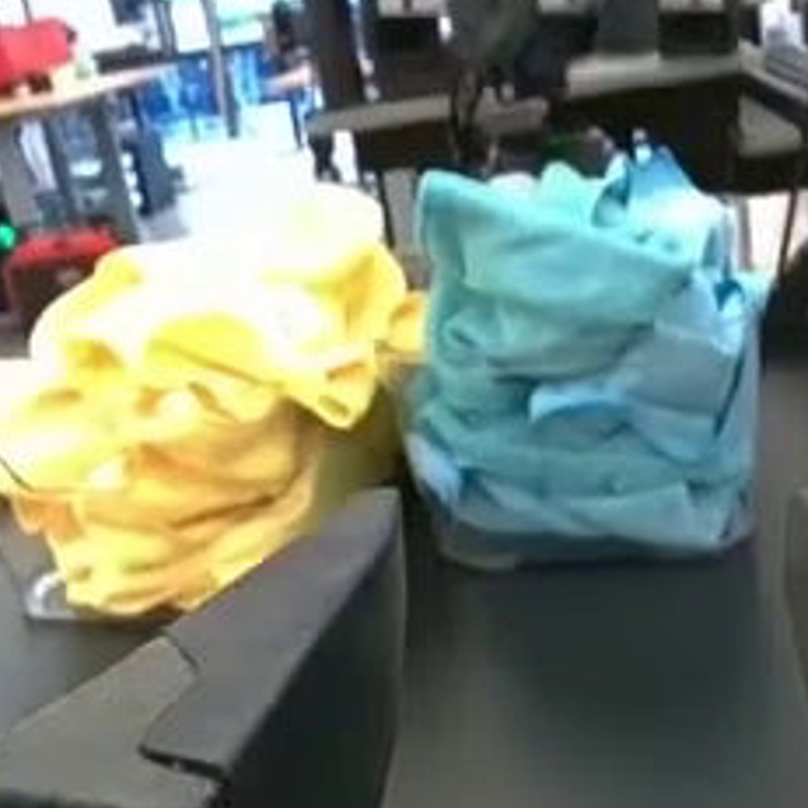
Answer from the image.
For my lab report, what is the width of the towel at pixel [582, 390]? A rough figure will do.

138 mm

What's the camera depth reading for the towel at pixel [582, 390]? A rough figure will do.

456 mm

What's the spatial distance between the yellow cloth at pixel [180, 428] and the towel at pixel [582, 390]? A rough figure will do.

165 mm

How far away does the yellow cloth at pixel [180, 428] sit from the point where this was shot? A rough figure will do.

465 mm

